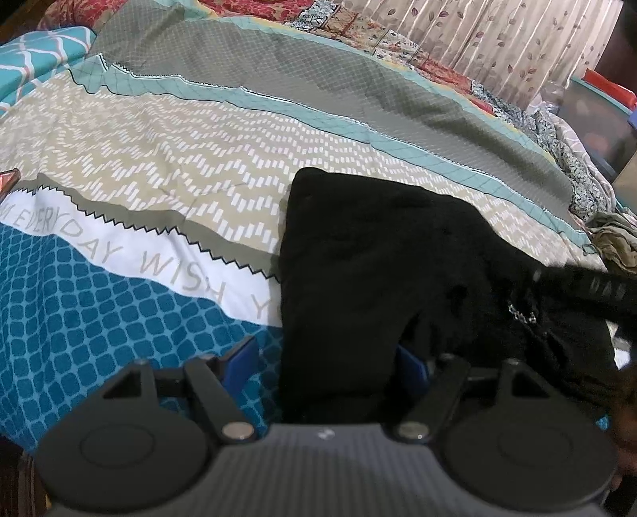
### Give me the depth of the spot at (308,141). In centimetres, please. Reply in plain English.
Estimated at 35.4 cm.

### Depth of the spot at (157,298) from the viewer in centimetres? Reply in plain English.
It's about 15.0 cm away.

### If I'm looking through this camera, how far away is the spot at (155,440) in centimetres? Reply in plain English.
Approximately 5.1 cm.

